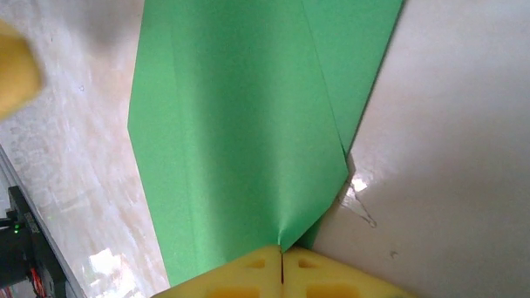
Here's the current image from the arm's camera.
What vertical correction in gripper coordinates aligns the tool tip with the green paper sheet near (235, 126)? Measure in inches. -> Up: 1.4 in.
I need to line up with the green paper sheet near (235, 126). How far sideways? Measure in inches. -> Left: 0.5 in.
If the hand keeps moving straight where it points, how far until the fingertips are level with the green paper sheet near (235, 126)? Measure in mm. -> 14 mm.
